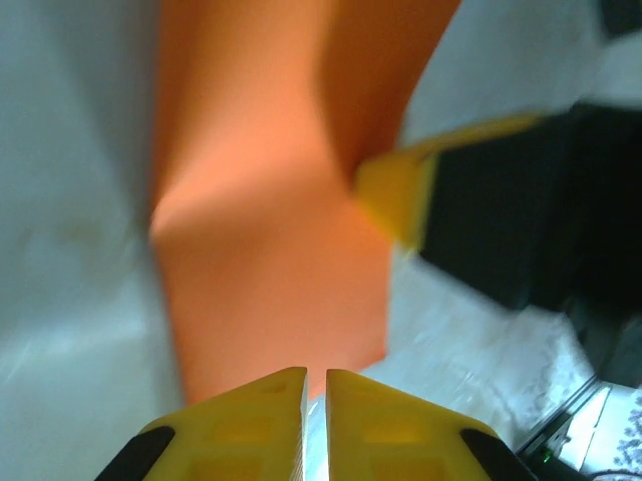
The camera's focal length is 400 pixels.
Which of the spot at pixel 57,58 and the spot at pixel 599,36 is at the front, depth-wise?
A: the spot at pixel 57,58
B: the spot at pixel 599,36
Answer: A
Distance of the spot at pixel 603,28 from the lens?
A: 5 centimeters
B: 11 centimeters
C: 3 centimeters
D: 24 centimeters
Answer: D
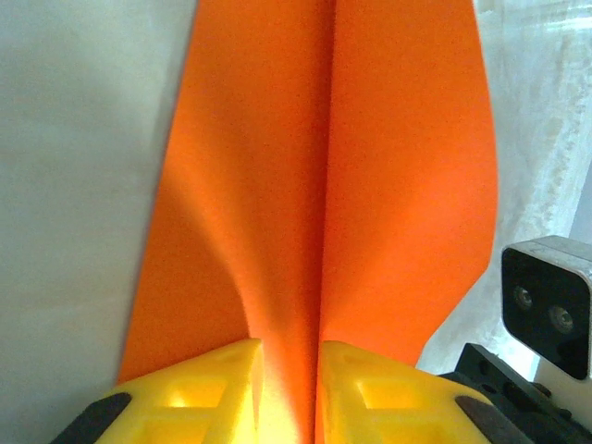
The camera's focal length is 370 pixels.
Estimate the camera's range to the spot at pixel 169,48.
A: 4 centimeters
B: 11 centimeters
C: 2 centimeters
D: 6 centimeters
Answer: D
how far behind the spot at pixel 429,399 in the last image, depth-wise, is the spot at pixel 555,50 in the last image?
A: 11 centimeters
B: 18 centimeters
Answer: B
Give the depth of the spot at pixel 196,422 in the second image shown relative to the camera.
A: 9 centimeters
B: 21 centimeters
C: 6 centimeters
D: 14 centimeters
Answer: C
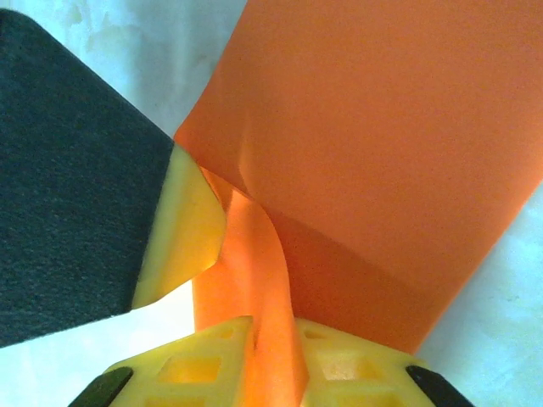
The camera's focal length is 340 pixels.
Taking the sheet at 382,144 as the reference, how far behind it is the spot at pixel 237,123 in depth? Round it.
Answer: 2 centimeters
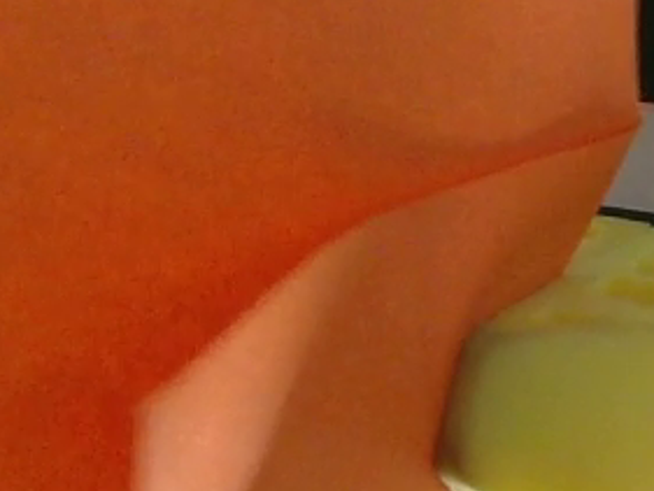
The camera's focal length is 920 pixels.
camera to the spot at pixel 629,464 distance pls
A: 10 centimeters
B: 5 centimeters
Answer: A
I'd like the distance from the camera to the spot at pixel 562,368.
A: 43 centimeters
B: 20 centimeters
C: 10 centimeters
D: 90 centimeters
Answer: C
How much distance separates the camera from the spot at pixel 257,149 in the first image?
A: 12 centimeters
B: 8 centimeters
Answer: A
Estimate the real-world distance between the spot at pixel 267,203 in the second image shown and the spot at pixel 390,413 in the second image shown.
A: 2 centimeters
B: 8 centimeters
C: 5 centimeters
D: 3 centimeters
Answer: C
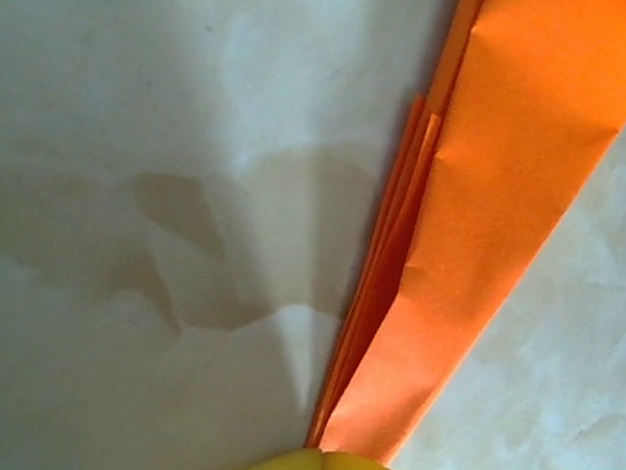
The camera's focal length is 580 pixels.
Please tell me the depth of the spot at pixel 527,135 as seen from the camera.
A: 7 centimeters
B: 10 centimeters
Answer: B
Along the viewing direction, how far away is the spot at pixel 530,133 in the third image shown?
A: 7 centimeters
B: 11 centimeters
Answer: A
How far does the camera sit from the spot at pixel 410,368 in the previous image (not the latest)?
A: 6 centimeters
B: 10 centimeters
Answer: B
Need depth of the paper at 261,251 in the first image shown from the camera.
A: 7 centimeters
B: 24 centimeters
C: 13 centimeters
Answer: C
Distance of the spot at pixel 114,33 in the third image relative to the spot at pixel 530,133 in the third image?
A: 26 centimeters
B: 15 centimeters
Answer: B
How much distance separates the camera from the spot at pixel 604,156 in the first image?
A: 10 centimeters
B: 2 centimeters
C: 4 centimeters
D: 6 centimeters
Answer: A
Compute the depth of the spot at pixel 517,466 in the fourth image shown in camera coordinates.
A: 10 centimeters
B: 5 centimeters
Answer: A
